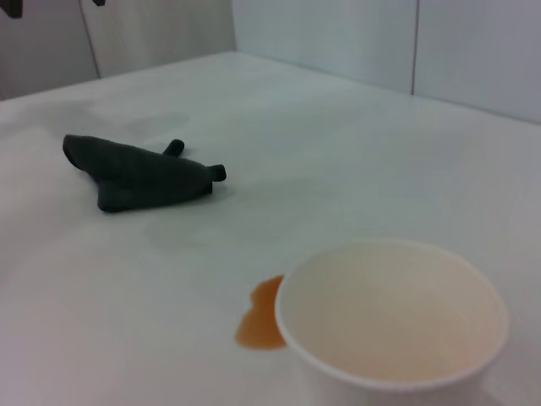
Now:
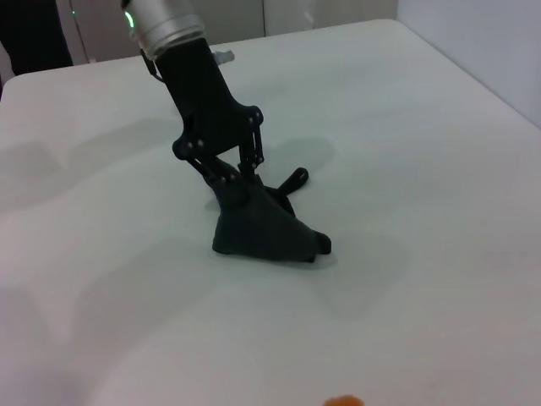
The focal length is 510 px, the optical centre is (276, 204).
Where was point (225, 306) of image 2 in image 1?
[125, 247]
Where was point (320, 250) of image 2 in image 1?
[217, 178]
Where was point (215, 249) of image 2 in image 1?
[102, 208]
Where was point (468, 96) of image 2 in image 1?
[316, 78]
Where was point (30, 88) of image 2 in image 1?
out of view
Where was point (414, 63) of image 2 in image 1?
[262, 68]
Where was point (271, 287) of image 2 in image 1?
[173, 223]
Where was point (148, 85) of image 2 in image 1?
out of view
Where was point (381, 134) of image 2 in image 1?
[249, 110]
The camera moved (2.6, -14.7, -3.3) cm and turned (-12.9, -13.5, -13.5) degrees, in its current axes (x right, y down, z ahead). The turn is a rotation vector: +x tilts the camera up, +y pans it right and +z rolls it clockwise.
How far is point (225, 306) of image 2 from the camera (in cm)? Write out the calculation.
Same point in image 1: (125, 247)
Lens distortion: small
Without the rotation = (125, 247) rotated by (12.9, 13.5, 13.5) degrees = (255, 111)
Shift in y = 111 - 306 = -195 px
Pixels from centre = 111 - 204 = -93 px
Depth = (focal length · move down - pixels from centre · move ahead) / shift = (510 · (-14.7) - (-93) · (-3.3)) / (-195) = (-7497 - 306.9) / (-195) = -7803.9 / (-195) = 40.0 cm
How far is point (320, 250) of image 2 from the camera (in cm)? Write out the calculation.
Same point in image 1: (217, 178)
Lens distortion: small
Without the rotation = (217, 178) rotated by (12.9, 13.5, 13.5) degrees = (359, 61)
Shift in y = 61 - 250 = -189 px
Pixels from centre = 61 - 204 = -143 px
Depth = (focal length · move down - pixels from centre · move ahead) / shift = (510 · (-14.7) - (-143) · (-3.3)) / (-189) = (-7497 - 471.9) / (-189) = -7968.9 / (-189) = 42.2 cm
